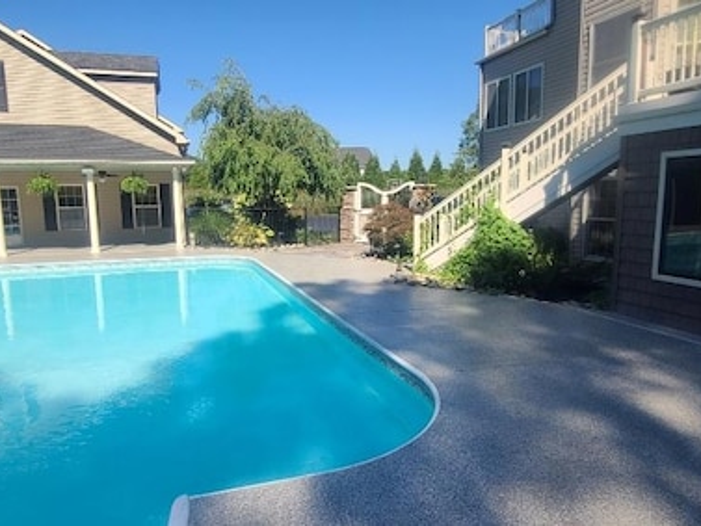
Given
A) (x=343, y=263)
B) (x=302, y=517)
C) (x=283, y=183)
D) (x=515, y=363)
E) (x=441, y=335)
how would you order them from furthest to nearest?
(x=283, y=183)
(x=343, y=263)
(x=441, y=335)
(x=515, y=363)
(x=302, y=517)

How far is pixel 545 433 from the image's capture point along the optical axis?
13.1 feet

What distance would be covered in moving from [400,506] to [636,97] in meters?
6.89

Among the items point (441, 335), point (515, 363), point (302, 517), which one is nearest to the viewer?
point (302, 517)

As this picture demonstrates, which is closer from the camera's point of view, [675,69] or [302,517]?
[302,517]

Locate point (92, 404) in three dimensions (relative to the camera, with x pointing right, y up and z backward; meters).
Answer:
(-2.90, -1.59, -5.95)

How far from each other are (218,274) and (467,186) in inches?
292

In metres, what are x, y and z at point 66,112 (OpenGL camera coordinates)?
(-9.67, 5.11, -17.97)

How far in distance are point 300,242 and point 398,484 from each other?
17182 millimetres

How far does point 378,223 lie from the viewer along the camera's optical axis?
1536 cm

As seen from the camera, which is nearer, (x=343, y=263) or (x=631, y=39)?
(x=631, y=39)

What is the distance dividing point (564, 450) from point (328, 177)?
16691 mm

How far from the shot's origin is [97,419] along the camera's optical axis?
5566 mm

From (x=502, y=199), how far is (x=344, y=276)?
12.8 feet

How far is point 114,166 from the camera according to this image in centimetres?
1616

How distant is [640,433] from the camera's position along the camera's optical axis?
13.0ft

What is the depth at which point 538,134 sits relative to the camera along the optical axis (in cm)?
983

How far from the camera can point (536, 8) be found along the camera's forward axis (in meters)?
14.2

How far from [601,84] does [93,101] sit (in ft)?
53.2

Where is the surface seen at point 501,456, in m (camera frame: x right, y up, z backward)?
(1.00, -1.30, -3.64)

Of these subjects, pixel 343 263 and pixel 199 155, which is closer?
pixel 343 263

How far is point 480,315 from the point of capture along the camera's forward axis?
8043 mm

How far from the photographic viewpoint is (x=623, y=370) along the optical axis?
540 centimetres
